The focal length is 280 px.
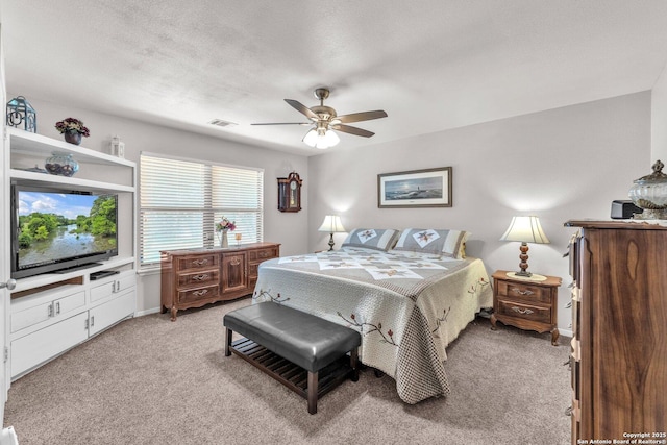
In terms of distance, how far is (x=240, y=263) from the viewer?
3.90m

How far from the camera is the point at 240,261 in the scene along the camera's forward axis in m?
3.90

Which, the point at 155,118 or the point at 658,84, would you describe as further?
the point at 155,118

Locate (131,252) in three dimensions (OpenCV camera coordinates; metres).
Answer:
(-2.48, 0.37, 3.44)

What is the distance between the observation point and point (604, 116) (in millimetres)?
2783

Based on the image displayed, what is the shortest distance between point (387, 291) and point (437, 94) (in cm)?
196

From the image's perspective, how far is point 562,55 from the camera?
202cm

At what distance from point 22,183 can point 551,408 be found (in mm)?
4454

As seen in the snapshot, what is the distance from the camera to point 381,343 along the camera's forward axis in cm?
202

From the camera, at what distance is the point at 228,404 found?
72.5 inches

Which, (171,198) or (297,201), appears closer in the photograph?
(171,198)

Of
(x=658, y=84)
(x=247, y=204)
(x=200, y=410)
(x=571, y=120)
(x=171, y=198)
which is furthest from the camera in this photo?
(x=247, y=204)

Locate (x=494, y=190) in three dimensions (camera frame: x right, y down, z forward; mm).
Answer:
(1993, -400, 3463)

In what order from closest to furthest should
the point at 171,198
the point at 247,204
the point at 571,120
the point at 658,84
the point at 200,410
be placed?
the point at 200,410 < the point at 658,84 < the point at 571,120 < the point at 171,198 < the point at 247,204

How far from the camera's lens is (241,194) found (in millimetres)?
4531

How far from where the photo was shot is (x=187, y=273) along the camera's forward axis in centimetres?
339

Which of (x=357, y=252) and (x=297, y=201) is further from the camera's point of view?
(x=297, y=201)

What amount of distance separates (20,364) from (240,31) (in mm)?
2875

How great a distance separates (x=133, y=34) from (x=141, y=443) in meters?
2.43

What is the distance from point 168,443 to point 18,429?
935mm

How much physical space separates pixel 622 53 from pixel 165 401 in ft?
13.1

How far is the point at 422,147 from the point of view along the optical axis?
4.05 metres

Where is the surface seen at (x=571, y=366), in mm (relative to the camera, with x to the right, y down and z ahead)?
(1102, 666, 1295)
